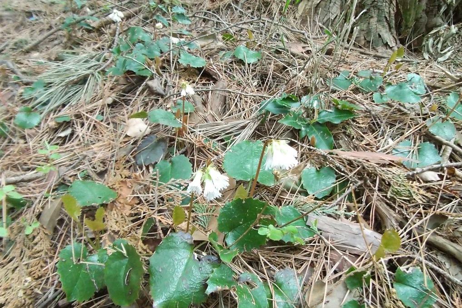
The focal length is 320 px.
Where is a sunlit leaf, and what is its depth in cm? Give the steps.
Location: (242, 222)
Edge pixels: (239, 249), (247, 198)
Size in pixels = √((247 - 239)² + (249 - 198)²) = 52 px
Real size ≈ 5.7 cm
Distance from the camera = focal length · real size / size in pixels = 320 · 5.7 / 52 = 35.1 cm
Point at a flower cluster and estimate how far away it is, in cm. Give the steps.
Location: (209, 183)
Edge pixels: (187, 186), (227, 180)
Size in pixels = √((227 - 187)² + (186 - 180)²) = 40 px
Real size ≈ 4.1 cm
Distance from the camera = focal length · real size / size in pixels = 320 · 4.1 / 40 = 32.8 cm
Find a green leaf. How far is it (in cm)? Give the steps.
Location: (123, 274)
Edge pixels: (123, 240), (123, 305)
Size in pixels = 305 - 240 = 65 px
Real size ≈ 6.4 cm
Distance from the camera = focal length · real size / size in pixels = 320 · 6.4 / 65 = 31.5 cm
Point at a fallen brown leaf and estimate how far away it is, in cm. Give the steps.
Location: (371, 156)
Edge pixels: (328, 150), (418, 161)
Size in pixels = √((418 - 328)² + (161 - 150)²) = 91 px
Real size ≈ 11.9 cm
Distance from the camera = focal length · real size / size in pixels = 320 · 11.9 / 91 = 41.8 cm
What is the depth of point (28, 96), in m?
0.55
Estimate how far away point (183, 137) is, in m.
0.47
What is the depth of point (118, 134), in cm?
49.0
